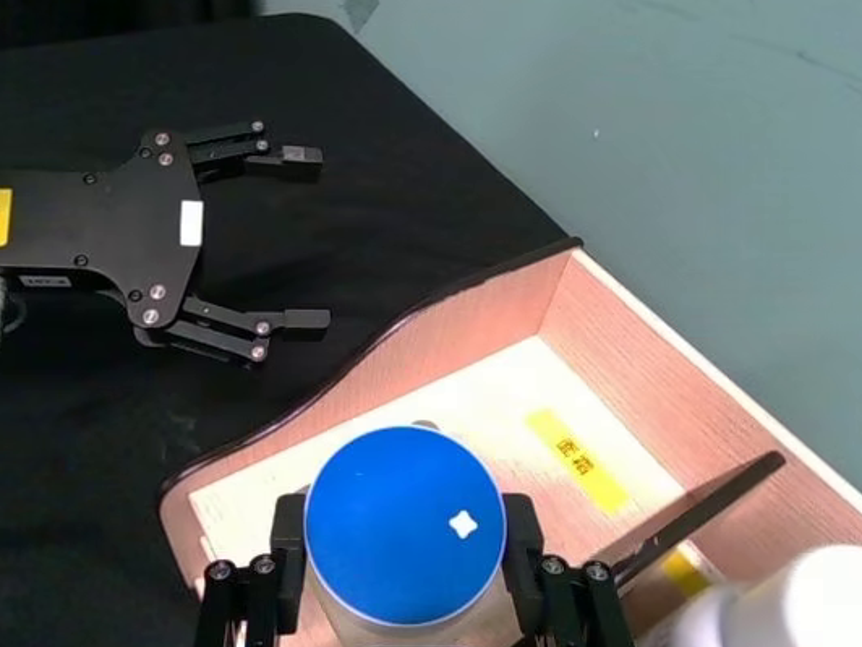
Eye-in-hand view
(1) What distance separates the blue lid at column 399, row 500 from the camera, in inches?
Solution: Estimated at 5.8in.
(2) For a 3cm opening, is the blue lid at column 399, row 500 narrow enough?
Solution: No
